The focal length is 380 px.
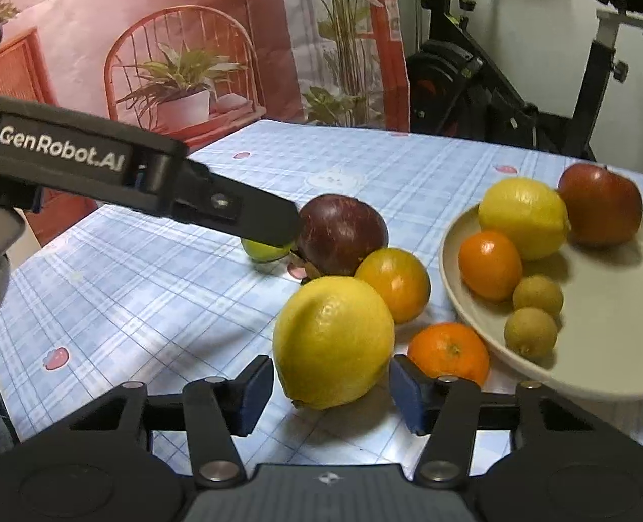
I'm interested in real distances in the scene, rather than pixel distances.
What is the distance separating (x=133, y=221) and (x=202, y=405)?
15.73 inches

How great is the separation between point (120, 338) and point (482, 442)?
0.816 feet

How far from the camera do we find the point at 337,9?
0.959 metres

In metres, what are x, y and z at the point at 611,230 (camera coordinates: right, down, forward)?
(0.200, -0.024, 0.207)

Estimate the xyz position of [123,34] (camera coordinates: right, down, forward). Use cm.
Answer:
(-49.7, -57.5, 73.5)

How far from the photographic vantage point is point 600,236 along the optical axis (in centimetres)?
21.6

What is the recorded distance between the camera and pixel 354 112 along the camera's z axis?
1.157 metres

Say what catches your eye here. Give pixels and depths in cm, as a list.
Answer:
- large lemon [334,341]: 13.9 cm
- orange fruit [489,266]: 19.9 cm
- checked tablecloth [140,301]: 28.9 cm
- beige plate [634,321]: 17.5 cm
- red apple [601,205]: 20.3 cm
- tangerine [450,354]: 15.6 cm

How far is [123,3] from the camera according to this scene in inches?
27.28

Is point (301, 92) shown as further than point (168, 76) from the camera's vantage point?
Yes

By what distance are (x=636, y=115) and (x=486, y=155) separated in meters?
0.869

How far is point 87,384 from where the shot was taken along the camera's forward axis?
0.217m

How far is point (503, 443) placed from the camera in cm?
13.6

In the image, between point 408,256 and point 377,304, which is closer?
point 377,304

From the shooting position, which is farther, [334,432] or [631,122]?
[631,122]

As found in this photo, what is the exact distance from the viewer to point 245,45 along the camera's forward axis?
2.961ft

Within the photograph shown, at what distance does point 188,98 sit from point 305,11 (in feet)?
1.358

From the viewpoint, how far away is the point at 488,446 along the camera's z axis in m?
0.136
